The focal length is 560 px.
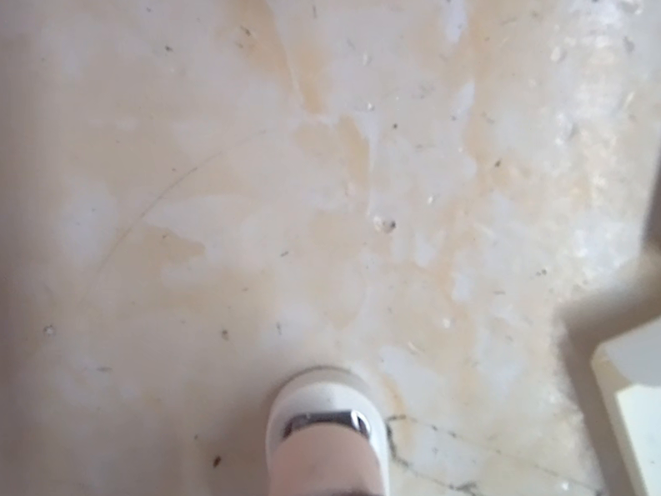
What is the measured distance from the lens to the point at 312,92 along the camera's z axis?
4.83 inches

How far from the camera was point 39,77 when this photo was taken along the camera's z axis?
0.120m

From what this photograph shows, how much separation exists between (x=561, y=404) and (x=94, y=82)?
0.420ft

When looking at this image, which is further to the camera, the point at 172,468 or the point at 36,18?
the point at 172,468

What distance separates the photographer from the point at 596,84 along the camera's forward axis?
0.124 metres

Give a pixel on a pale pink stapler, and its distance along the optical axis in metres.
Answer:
(319,472), 0.104 metres

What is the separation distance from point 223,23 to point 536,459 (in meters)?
0.120

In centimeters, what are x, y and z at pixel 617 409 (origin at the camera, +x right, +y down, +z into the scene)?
(6.2, 3.2, 12.8)

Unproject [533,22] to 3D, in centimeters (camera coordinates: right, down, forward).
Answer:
(4.4, -4.6, 12.1)

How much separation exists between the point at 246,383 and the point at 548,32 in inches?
3.95

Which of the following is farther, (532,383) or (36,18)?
(532,383)

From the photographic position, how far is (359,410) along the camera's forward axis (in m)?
0.127

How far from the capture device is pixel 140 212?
4.99 inches

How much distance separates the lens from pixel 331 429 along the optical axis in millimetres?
115

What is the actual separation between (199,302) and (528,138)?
82 millimetres

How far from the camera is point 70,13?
4.64 inches

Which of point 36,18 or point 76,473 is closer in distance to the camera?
point 36,18

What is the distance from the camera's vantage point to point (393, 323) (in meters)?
0.134
